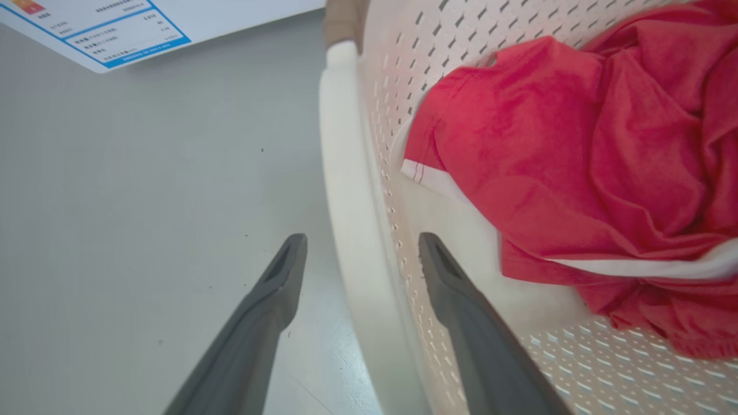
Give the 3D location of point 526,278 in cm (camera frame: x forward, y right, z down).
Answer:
(20.3, 11.3, 4.4)

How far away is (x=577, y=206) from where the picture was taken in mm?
191

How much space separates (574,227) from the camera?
0.183m

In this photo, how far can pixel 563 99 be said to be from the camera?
19.2 centimetres

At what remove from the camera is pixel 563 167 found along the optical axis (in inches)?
7.68

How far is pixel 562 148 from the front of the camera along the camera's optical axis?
195 millimetres

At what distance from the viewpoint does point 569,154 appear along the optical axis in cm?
19.5

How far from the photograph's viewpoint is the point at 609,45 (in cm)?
18.4

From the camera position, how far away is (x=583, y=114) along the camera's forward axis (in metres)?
0.191

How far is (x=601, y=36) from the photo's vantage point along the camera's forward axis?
184 mm
